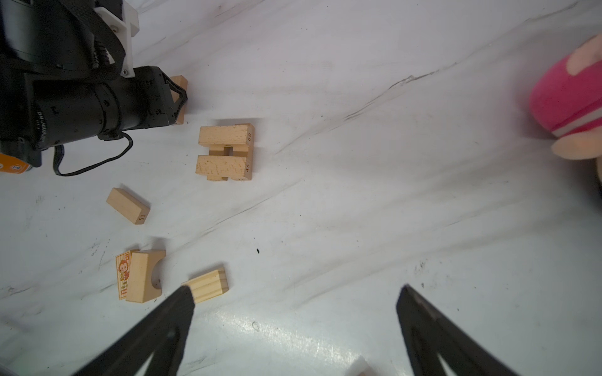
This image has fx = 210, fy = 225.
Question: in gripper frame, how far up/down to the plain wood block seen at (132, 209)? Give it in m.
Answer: Down: 0.100 m

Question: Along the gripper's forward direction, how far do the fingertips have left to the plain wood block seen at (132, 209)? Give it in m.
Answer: About 0.210 m

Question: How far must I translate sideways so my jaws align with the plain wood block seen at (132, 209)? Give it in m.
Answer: Left: 0.245 m

